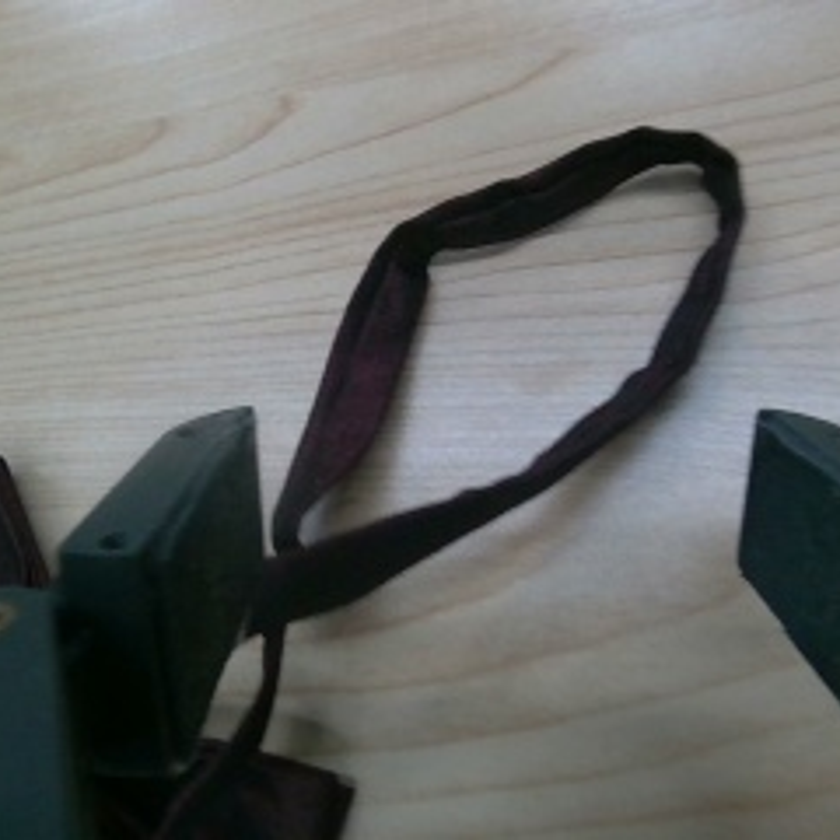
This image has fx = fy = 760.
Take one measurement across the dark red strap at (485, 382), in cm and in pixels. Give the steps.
Physical span ≈ 6.1 cm
Opposite edges: (396, 228), (545, 485)
Span in the image = √((545 - 396)² + (485 - 228)²) = 297 px
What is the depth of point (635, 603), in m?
0.13
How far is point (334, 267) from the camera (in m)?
0.17
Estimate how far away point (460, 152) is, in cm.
16.5
